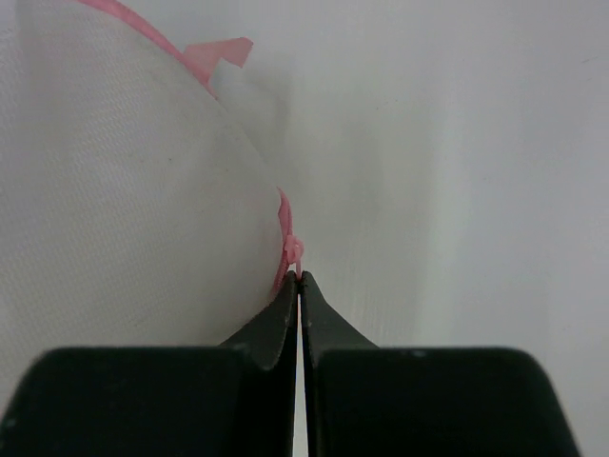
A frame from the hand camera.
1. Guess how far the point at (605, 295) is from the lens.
25.6 cm
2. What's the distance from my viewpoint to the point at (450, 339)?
23.1 cm
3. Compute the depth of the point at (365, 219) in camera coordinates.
22.3 cm
